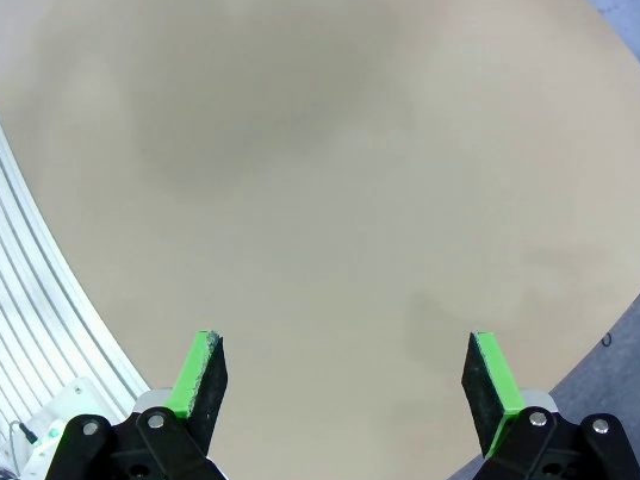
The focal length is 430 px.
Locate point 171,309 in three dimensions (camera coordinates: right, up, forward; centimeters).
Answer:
(-12.8, -5.9, 35.3)

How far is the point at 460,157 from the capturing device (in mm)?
356

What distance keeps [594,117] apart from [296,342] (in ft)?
1.166

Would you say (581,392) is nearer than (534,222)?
No

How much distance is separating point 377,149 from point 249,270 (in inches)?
5.81

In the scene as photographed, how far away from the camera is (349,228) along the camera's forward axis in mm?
354

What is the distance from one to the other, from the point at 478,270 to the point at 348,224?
0.384 feet

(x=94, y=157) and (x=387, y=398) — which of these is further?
(x=94, y=157)

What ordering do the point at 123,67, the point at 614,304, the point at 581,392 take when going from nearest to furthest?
the point at 614,304, the point at 123,67, the point at 581,392

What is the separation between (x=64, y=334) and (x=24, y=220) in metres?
0.173

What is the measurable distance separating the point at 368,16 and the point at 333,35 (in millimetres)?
41

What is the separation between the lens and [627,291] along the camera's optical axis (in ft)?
1.123

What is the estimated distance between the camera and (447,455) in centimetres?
33.6

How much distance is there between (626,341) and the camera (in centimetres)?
116.9

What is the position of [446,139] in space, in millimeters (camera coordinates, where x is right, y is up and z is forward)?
(109, 87, 357)

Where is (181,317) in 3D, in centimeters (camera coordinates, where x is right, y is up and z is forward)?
(-11.8, -6.6, 35.2)

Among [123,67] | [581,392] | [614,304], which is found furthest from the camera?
[581,392]

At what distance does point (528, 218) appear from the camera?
0.350 m

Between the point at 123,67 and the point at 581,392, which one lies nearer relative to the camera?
the point at 123,67

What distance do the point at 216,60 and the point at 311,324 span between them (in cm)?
25.3

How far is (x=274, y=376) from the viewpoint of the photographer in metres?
0.346

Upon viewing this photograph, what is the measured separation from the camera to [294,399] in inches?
13.54

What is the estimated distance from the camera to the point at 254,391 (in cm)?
34.5
